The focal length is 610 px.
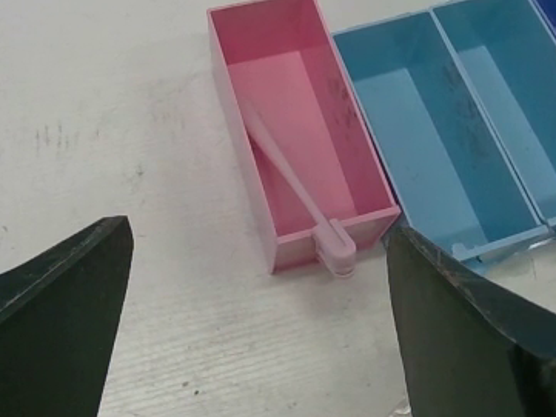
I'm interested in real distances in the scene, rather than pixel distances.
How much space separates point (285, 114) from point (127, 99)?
0.386 ft

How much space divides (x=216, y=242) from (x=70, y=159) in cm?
12.0

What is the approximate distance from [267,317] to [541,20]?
0.894 ft

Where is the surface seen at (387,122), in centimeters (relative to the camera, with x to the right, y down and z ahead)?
(8.1, -6.4, 44.7)

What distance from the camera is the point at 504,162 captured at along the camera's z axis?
36.5 cm

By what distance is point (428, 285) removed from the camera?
0.357 feet

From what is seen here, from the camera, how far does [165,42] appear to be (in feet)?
1.516

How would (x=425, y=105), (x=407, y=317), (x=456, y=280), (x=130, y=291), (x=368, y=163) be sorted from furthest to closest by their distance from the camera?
(x=425, y=105) → (x=130, y=291) → (x=368, y=163) → (x=407, y=317) → (x=456, y=280)

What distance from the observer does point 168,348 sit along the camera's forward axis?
15.16 inches

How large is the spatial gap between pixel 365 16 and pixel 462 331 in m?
0.434

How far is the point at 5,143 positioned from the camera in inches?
16.69

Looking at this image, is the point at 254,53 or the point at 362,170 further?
the point at 254,53

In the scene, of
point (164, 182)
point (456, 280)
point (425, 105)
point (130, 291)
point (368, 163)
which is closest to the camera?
point (456, 280)

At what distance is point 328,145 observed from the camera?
17.18 inches

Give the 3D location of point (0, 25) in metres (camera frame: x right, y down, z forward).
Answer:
(-0.215, -0.142, 0.458)

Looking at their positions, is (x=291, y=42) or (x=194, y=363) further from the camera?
(x=291, y=42)

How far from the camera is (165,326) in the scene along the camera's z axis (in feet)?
1.277

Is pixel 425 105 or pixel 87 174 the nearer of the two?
pixel 87 174

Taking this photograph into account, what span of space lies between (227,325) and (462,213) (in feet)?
0.589

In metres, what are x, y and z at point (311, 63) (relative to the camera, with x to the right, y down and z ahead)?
(0.025, -0.105, 0.434)

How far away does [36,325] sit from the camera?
0.313ft

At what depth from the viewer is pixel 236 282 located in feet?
1.320
